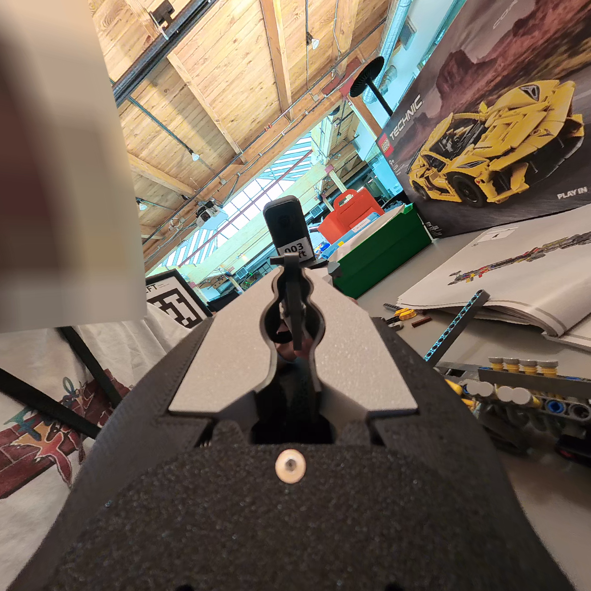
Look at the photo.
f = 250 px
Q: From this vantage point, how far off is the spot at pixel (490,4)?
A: 249 mm
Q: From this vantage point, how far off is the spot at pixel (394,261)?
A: 591 mm
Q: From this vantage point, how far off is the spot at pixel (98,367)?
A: 284 mm
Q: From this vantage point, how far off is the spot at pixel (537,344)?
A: 182 mm
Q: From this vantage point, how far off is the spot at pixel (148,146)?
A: 3535 mm
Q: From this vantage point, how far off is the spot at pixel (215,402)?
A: 65 mm
